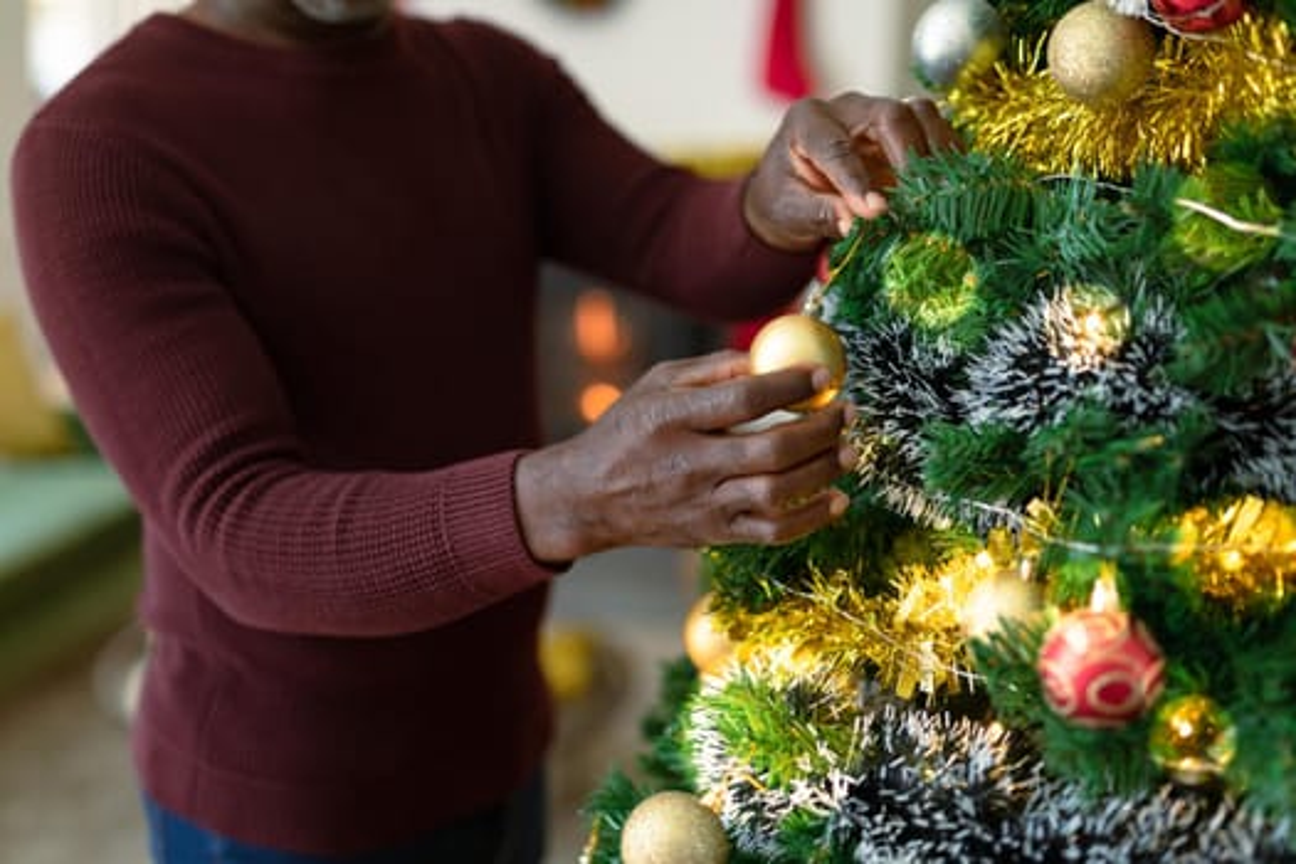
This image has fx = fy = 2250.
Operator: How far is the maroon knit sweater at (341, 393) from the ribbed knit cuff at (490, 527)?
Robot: approximately 30.5 cm
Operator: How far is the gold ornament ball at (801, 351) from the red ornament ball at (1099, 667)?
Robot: approximately 22.6 cm
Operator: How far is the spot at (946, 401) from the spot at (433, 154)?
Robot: approximately 50.7 cm
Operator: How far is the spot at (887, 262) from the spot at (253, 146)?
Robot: approximately 46.6 cm
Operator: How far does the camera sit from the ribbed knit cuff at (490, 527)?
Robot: approximately 124.7 cm
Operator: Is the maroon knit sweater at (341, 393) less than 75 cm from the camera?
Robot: no
